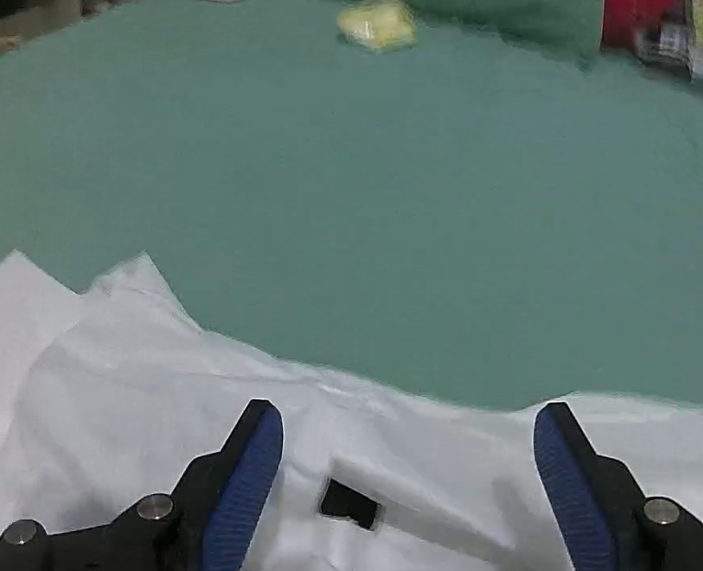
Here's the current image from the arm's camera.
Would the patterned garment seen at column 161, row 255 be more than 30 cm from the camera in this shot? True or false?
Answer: This image doesn't seem to have a patterned garment in it.
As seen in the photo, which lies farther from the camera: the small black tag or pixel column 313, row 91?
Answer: Farther: pixel column 313, row 91
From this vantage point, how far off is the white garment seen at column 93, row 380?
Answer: The white garment seen at column 93, row 380 sits about 15.7 cm away.
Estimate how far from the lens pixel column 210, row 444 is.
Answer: It's about 14.2 cm away.
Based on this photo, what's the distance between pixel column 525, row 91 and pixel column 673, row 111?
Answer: The distance is about 21.9 cm.
